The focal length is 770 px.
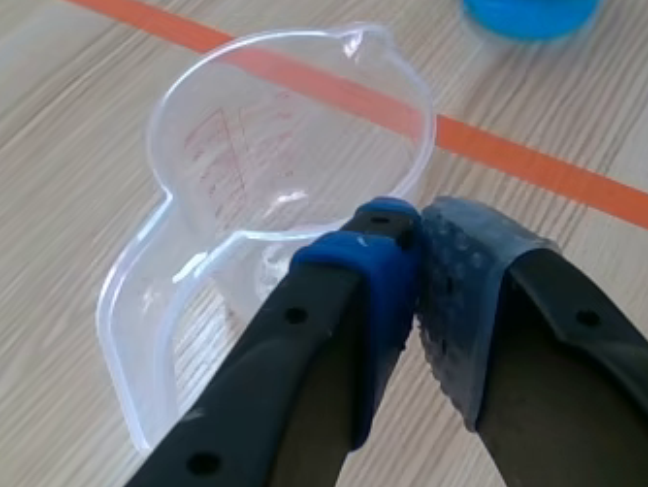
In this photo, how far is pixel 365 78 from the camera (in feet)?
0.892

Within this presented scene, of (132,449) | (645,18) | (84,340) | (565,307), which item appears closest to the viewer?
(565,307)

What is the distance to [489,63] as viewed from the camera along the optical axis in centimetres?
39.3

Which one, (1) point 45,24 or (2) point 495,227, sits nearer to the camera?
(2) point 495,227

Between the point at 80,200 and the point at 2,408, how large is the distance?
0.103 m

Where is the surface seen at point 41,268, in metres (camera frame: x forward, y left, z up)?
(0.326, 0.119, -0.011)

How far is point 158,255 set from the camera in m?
0.229

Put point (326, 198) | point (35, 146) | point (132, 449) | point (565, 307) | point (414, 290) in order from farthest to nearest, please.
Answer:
point (35, 146)
point (326, 198)
point (132, 449)
point (414, 290)
point (565, 307)

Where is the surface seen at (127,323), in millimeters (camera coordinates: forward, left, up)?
(227, 58, -24)

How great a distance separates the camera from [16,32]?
430mm

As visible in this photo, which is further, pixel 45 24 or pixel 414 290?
pixel 45 24

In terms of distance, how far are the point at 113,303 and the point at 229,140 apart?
0.089m

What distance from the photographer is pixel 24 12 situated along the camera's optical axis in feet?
1.449

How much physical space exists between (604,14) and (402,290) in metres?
0.362

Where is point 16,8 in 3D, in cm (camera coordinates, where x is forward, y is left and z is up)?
(44.5, 17.8, 13.6)

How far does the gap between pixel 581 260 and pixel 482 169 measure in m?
0.064

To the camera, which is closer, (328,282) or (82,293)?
(328,282)

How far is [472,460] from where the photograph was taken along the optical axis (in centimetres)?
26.3

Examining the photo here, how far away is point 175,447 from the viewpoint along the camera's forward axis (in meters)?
0.065

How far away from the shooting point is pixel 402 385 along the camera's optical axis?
282mm

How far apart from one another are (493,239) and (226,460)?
0.166 ft

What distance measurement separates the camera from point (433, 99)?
14.85 inches

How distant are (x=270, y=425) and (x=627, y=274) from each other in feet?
0.892
